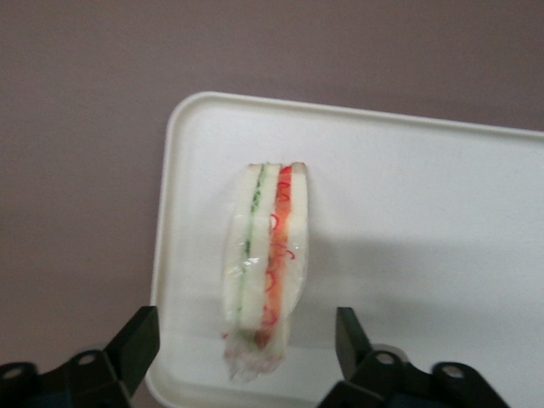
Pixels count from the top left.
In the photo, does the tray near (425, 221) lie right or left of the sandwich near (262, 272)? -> right
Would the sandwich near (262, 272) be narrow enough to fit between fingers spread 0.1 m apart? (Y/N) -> Y
